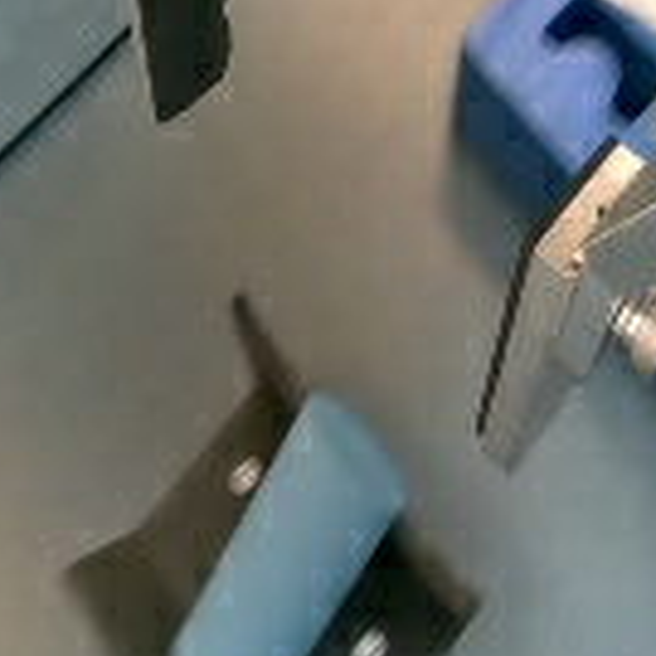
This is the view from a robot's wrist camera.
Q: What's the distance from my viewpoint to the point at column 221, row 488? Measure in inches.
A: 12.9
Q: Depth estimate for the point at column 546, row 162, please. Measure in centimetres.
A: 32.8
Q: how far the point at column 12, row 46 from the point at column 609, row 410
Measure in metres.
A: 0.318
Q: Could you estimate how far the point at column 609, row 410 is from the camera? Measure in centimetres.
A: 33.6
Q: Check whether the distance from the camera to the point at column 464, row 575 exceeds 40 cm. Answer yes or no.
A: no
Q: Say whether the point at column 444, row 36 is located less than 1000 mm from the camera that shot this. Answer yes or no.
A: yes
